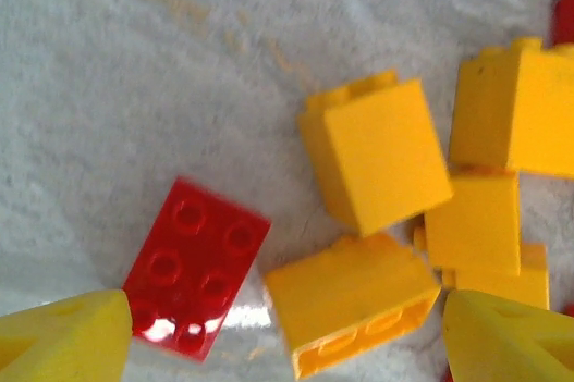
In the camera image, which side of the red brick at x=194, y=268 is the hand on: right or left?
right

which direction does the red brick at x=194, y=268 need to be dragged to reach the tipped orange-yellow brick at x=352, y=300, right or left?
right

